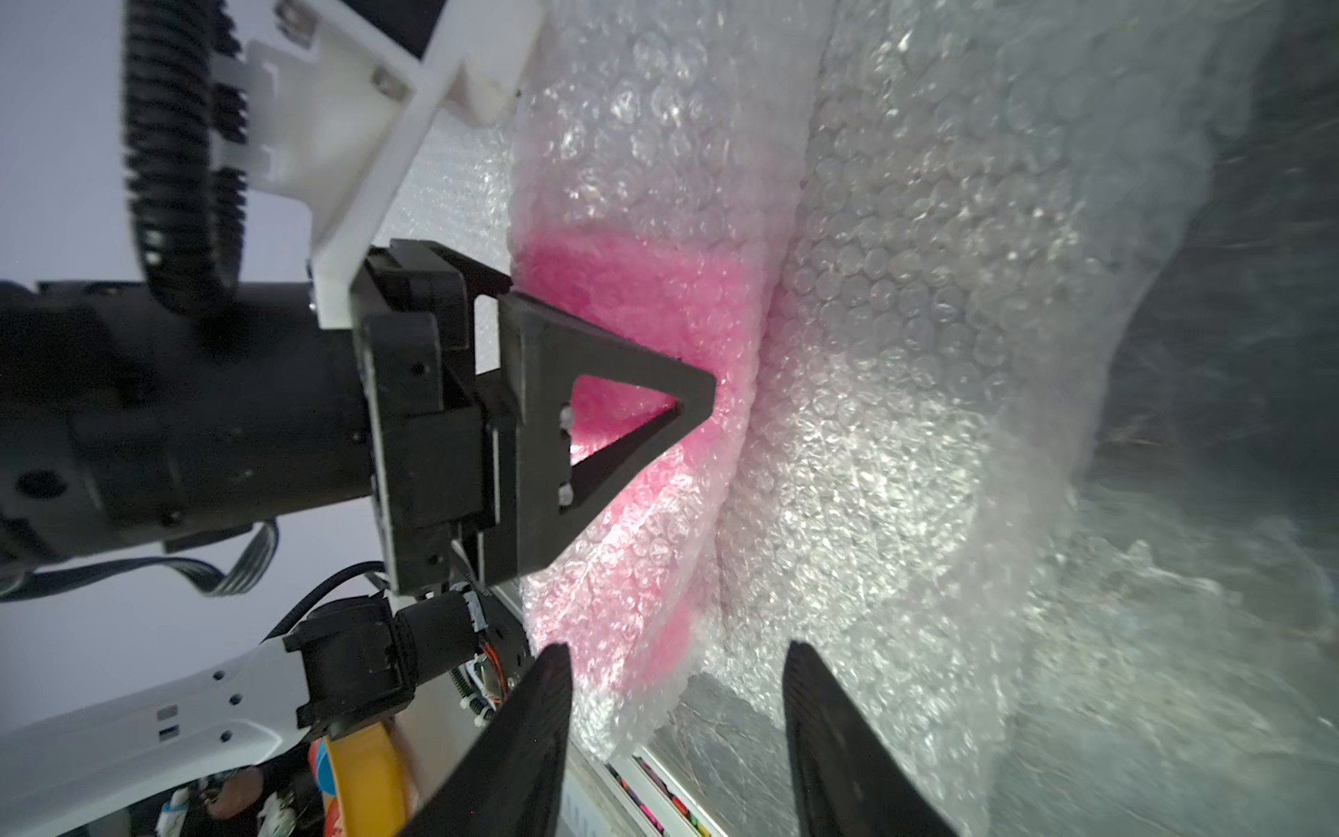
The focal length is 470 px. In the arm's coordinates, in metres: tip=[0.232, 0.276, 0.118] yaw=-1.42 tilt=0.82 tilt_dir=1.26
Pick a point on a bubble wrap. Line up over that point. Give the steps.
Bubble wrap: at (667, 106)
Where the gripper would land: (881, 527)
Offset right in the image ≈ -0.032 m
Offset up in the image ≈ 0.119 m
Image right, in the arm's axes = (cos(yaw), sin(yaw)) = (cos(-1.42), sin(-1.42)) = (0.150, -0.989)
Image up, in the arm's axes = (-sin(yaw), cos(yaw)) = (0.989, 0.150)
Move = offset right × image right + offset up × image up = -0.032 × (0.150, -0.989) + 0.119 × (0.989, 0.150) = (0.113, 0.049) m
Target = tip + move = (0.232, 0.276) + (0.113, 0.049) = (0.345, 0.325) m
Distance to move = √(0.113² + 0.049²) = 0.123 m
Lined up before moving (within 0.02 m)? 0.123 ≥ 0.02, so no
